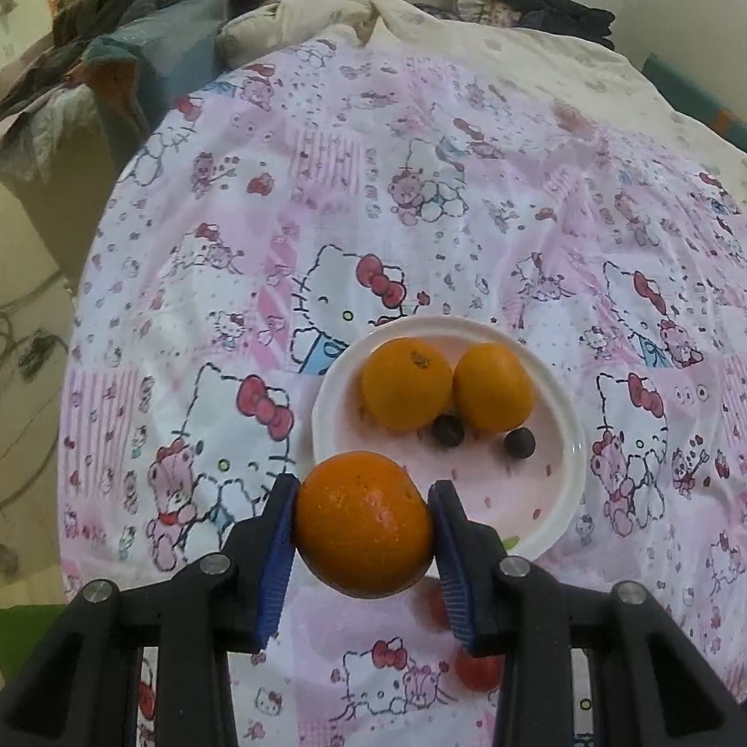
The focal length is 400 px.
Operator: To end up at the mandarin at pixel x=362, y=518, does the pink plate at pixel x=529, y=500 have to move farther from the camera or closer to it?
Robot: closer
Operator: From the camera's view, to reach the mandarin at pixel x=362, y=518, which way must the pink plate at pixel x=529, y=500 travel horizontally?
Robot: left
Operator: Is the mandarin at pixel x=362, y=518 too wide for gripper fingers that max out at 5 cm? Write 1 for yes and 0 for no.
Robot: 0
